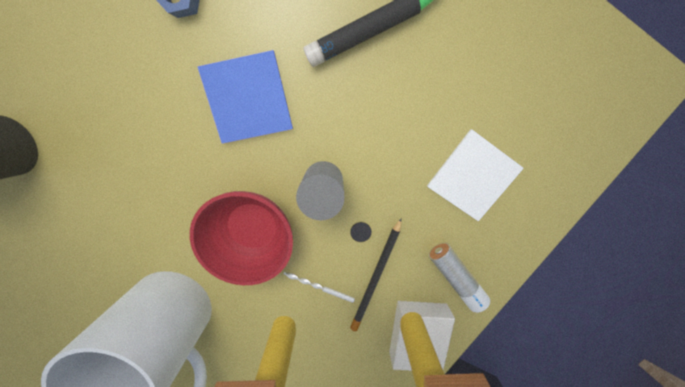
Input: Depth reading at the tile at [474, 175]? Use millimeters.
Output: Roughly 250 mm.
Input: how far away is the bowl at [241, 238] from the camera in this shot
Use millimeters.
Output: Roughly 262 mm.
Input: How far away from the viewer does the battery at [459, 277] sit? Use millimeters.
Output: Roughly 258 mm.
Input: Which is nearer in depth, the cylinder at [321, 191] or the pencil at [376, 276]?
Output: The cylinder.
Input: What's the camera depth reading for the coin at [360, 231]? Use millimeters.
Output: Roughly 264 mm.
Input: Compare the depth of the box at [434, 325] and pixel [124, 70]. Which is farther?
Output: The box at [434, 325].
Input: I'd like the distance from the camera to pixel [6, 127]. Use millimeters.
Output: Roughly 222 mm.
